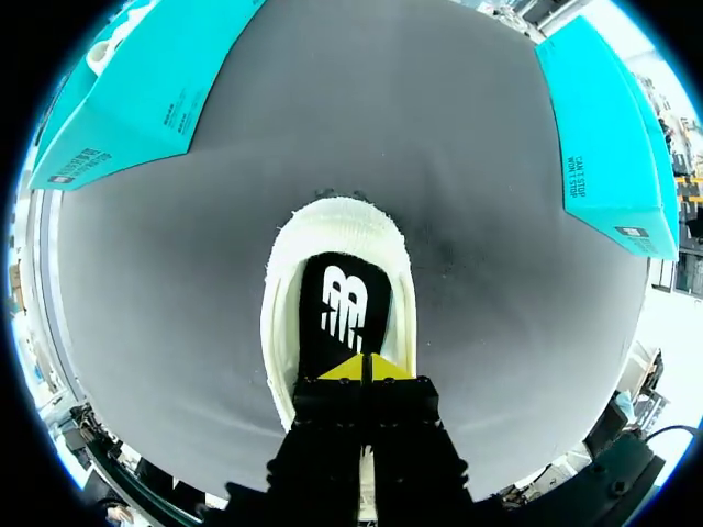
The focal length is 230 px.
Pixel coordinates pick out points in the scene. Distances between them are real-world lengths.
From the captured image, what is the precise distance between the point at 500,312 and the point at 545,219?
0.117m

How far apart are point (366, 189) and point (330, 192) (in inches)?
1.12

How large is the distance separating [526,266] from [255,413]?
1.085 ft

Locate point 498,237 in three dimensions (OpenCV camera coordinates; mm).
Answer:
(121, -31, 192)

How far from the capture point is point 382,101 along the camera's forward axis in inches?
6.39

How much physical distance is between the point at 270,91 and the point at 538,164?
0.933ft

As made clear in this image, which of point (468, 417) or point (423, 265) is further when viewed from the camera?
point (468, 417)

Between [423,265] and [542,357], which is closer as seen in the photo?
[423,265]

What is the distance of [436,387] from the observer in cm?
21.1

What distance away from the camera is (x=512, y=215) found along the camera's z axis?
0.625 feet

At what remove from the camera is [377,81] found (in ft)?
0.519

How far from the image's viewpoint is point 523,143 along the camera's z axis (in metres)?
0.180

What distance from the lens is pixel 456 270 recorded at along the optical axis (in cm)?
19.2

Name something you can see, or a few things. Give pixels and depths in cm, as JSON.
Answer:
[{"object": "insole", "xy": [349, 302], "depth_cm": 13.0}]

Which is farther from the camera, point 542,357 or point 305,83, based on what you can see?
point 542,357

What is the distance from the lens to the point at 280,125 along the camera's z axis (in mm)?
157

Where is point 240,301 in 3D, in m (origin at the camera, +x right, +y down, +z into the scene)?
(-0.111, 0.027, 0.176)

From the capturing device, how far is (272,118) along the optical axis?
0.155m
